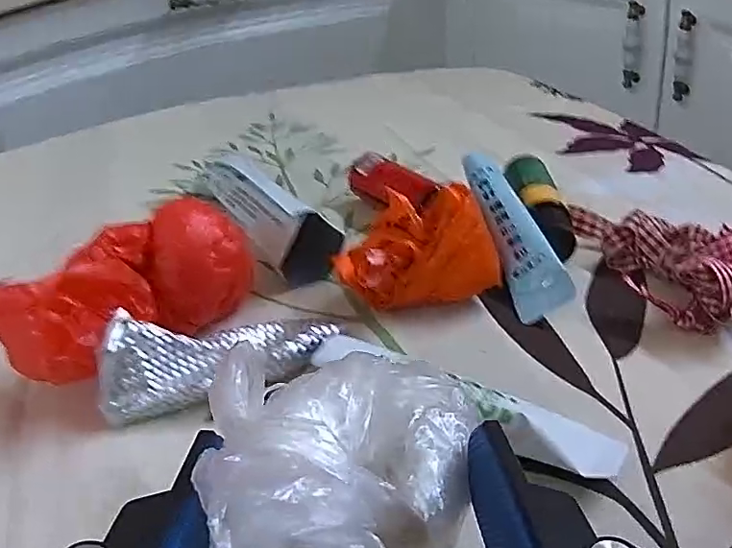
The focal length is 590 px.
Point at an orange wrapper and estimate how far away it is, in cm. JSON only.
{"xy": [415, 256], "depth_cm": 19.9}
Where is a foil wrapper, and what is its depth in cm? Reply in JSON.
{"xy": [154, 373], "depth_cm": 16.7}
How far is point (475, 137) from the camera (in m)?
0.362
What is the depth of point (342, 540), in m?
0.095
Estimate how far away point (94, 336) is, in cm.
16.2
